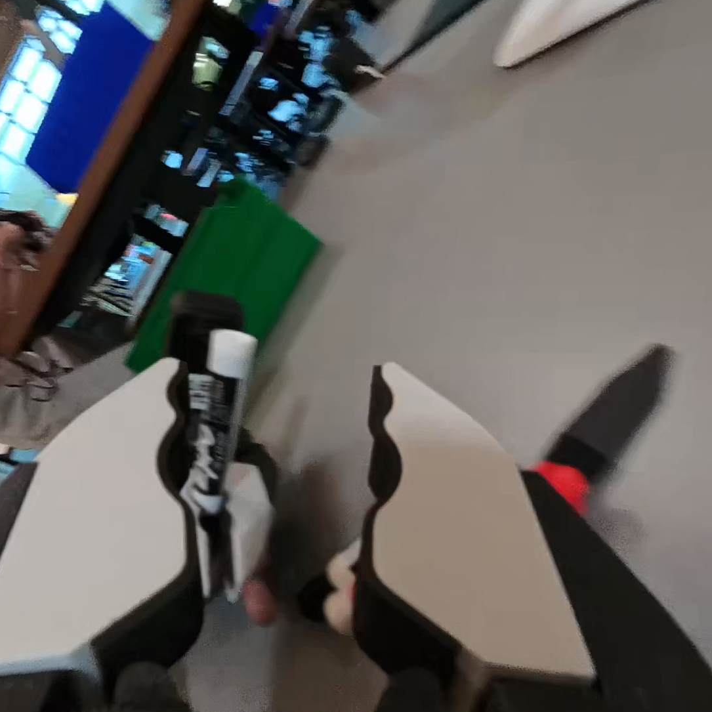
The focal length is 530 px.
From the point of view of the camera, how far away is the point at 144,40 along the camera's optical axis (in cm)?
81.3

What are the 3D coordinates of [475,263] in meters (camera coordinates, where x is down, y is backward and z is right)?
(-0.049, -0.306, 0.062)

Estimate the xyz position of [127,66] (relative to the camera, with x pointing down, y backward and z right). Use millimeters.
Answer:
(-441, -804, -356)

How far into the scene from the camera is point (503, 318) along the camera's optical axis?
262 millimetres

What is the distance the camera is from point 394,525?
0.269 ft

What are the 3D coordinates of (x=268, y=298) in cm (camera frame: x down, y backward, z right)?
(-5.8, -55.1, -9.6)

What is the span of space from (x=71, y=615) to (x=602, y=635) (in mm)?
68

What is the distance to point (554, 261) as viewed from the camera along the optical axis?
0.25 m

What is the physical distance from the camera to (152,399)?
10.5 centimetres

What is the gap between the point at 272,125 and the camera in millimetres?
4510

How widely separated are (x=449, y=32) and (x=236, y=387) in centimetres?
47.0

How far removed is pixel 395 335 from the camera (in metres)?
0.34

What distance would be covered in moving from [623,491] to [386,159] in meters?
0.41

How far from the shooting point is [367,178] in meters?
0.54

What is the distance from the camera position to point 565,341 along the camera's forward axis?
225mm
